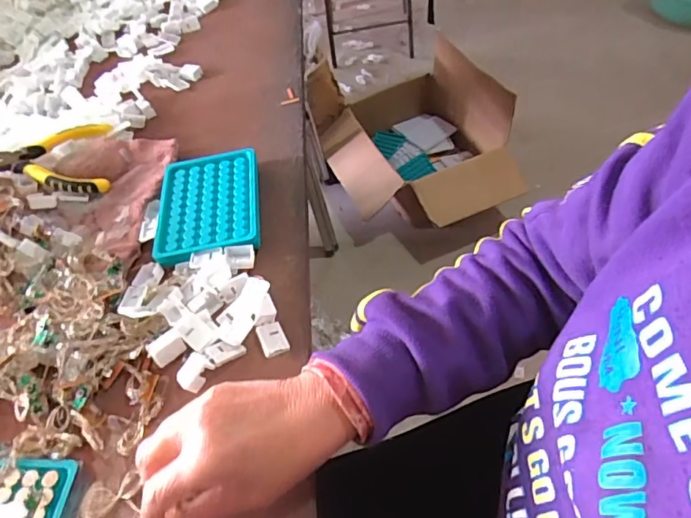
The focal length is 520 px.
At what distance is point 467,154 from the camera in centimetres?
149.3

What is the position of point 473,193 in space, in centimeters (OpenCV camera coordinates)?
(31.1, -16.1, 127.2)

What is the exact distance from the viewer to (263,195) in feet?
1.725

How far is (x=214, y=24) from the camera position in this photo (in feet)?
2.459

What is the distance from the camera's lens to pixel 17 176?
53.4cm

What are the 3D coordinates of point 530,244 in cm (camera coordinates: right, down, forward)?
(13.1, -1.0, 36.9)

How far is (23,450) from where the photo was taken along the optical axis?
14.66 inches

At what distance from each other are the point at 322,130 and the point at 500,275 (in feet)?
3.964

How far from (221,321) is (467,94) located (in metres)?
1.179

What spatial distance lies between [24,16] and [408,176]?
941 millimetres

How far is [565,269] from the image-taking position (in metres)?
0.343

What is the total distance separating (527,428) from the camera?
0.320 m

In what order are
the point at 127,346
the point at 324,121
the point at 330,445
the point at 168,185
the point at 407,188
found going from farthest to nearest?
1. the point at 324,121
2. the point at 407,188
3. the point at 168,185
4. the point at 127,346
5. the point at 330,445

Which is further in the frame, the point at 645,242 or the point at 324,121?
the point at 324,121

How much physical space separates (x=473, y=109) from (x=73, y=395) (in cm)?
125.7

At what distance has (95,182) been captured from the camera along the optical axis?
53.1 centimetres

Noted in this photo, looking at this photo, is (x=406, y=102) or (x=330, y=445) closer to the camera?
(x=330, y=445)

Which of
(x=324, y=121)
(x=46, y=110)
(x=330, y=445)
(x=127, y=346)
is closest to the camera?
(x=330, y=445)

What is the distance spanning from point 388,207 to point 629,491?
1187 millimetres

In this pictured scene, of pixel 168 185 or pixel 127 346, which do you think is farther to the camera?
pixel 168 185

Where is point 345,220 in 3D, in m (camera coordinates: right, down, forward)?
(-0.001, -0.110, 1.470)

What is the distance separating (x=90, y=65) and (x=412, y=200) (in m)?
0.785

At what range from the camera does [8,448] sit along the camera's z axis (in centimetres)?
36.9
